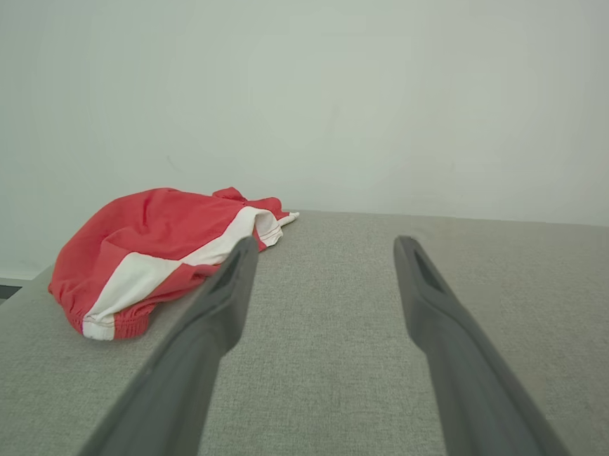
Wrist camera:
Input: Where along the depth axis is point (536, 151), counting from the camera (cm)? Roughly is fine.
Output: 63 cm from the camera.
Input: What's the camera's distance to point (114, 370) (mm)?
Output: Its depth is about 250 mm.
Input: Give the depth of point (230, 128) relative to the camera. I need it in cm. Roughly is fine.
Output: Roughly 66 cm from the viewpoint.
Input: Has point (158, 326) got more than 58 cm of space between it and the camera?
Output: Nope
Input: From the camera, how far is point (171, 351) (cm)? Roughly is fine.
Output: 7 cm or so.
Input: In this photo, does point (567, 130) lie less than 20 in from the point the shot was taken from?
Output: Nope
